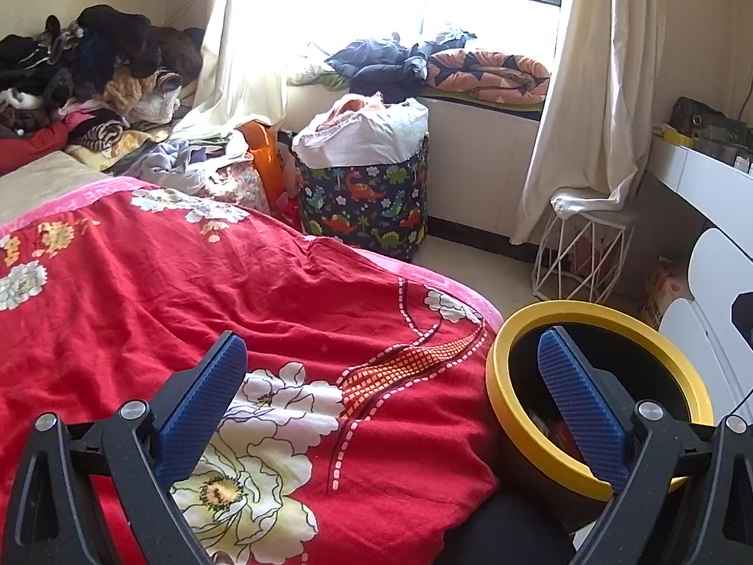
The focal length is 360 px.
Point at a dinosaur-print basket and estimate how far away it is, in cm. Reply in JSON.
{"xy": [374, 208], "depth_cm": 138.5}
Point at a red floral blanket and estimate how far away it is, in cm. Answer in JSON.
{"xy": [335, 473], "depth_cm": 21.5}
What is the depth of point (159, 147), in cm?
129.9
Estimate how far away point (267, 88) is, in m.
1.738
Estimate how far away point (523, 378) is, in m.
0.401
